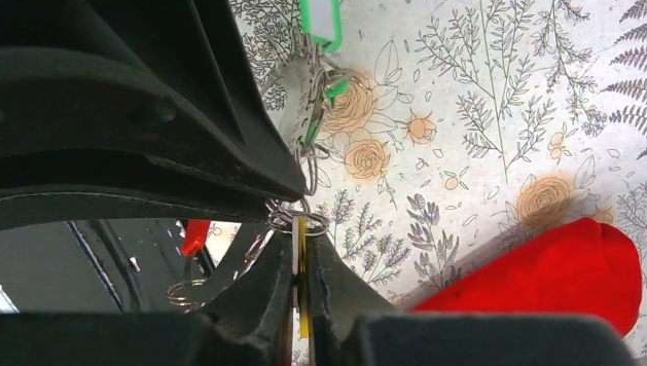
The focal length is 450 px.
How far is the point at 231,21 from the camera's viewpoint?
4.91 inches

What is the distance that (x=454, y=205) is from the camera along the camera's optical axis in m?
0.31

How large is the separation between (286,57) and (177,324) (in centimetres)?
22.8

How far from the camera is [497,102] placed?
0.28 metres

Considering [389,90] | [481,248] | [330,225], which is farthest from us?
[481,248]

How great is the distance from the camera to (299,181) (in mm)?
140

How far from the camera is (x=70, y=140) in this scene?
0.216 feet

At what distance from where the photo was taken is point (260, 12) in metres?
0.23

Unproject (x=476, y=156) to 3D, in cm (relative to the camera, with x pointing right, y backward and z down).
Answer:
(10.1, -29.8, -1.7)

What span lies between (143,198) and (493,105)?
0.786 ft

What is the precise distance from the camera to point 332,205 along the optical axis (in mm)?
291

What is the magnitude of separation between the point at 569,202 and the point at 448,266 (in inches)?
3.88

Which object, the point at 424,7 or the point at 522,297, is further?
the point at 522,297

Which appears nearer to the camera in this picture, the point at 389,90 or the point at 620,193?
the point at 389,90

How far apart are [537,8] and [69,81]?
277 millimetres

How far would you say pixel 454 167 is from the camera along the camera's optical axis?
29.7 cm

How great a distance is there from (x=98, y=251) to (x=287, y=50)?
16.9 centimetres

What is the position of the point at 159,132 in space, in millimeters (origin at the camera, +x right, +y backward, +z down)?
(-31, -82, -10)

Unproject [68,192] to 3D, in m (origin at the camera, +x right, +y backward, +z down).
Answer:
(-0.051, -0.087, 0.002)

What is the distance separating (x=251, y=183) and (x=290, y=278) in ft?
0.11

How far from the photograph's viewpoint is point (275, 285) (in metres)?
0.09

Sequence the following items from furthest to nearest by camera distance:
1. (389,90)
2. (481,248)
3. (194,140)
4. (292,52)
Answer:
1. (481,248)
2. (389,90)
3. (292,52)
4. (194,140)
